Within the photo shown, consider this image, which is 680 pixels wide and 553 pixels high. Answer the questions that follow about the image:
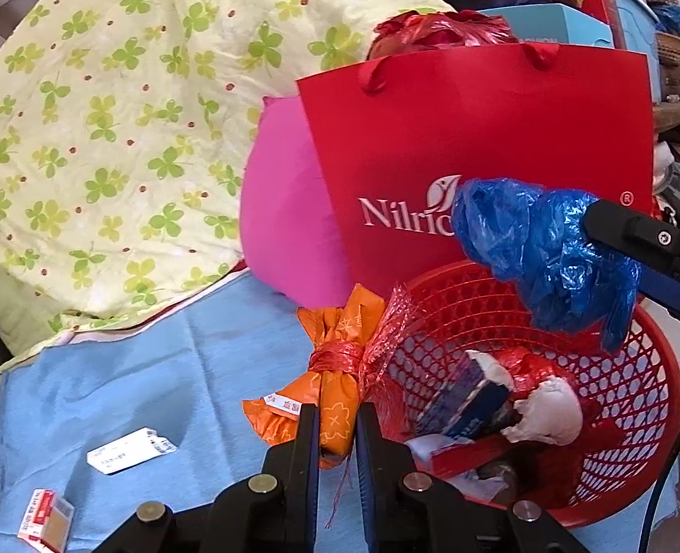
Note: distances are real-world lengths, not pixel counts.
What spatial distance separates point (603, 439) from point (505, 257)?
198 millimetres

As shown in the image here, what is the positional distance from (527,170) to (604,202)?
16.0 centimetres

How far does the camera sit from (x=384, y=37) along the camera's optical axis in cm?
44.0

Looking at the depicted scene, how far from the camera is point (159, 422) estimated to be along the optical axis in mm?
412

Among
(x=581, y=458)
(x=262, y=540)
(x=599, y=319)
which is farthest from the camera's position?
(x=581, y=458)

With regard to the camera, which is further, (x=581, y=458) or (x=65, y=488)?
(x=65, y=488)

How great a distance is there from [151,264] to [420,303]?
73.7cm

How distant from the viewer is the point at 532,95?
215mm

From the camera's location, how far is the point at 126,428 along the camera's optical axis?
41.8cm

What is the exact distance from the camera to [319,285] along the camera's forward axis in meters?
0.50

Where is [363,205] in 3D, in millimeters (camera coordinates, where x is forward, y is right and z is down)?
(365, 24, -73)

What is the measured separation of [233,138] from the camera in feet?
2.59

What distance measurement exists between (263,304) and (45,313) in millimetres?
739

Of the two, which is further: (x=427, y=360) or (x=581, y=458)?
(x=427, y=360)

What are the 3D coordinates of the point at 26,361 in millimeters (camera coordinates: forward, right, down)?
(552, -700, 162)

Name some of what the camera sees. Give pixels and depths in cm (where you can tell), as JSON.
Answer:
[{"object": "white paper slip", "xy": [131, 450], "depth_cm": 33.5}, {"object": "red paper gift bag", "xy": [479, 154], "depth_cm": 26.0}, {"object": "clover-print quilt", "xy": [110, 125], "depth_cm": 77.3}, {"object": "pink cushion", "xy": [286, 213], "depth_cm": 48.9}, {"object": "light blue cloth", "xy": [158, 377], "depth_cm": 50.3}, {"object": "red mesh basket", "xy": [643, 394]}]

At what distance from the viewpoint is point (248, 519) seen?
57mm

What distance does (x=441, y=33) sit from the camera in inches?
14.16
